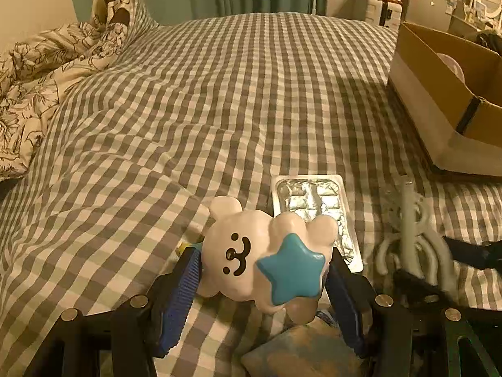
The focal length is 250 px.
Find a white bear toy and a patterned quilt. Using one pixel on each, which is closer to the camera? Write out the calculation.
White bear toy: pixel (273, 262), depth ≈ 9.4 cm
Patterned quilt: pixel (199, 111), depth ≈ 28.1 cm
Comparison: 9.4 < 28.1
Closer: white bear toy
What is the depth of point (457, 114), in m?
0.161
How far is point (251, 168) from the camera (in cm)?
23.0
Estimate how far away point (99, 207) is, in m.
0.139
